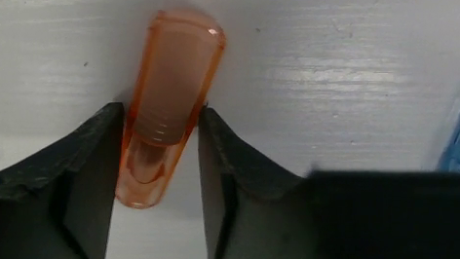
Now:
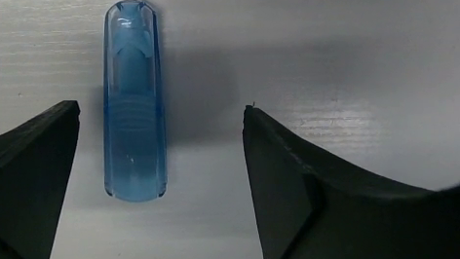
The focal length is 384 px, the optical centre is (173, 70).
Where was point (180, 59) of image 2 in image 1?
out of view
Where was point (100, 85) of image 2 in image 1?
[443, 137]
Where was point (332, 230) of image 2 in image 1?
on the gripper
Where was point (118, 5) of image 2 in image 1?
out of view
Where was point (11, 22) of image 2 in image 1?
[372, 73]
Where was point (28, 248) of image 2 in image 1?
on the gripper
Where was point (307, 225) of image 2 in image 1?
on the gripper
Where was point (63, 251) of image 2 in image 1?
out of view
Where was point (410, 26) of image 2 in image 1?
out of view
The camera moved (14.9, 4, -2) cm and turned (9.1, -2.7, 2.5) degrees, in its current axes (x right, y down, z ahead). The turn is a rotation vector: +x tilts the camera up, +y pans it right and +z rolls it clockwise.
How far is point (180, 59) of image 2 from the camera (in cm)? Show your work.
In image 1: out of view, so can't triangulate
Depth ≈ 16.0 cm
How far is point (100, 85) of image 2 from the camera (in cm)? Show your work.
In image 1: (443, 137)
Lens distortion: small
With the camera's turn undone = (443, 137) rotated by (-9.1, 2.7, -2.5) degrees = (487, 192)
Disparity in x = 487 - 100 = 387 px
Pixels from centre = 487 - 173 = 314 px
Depth = (focal length * move right - pixels from centre * move ahead) / disparity = (384 * 14.9 - 314 * (-2)) / 387 = (5721.6 - (-628)) / 387 = 6349.6 / 387 = 16.4 cm
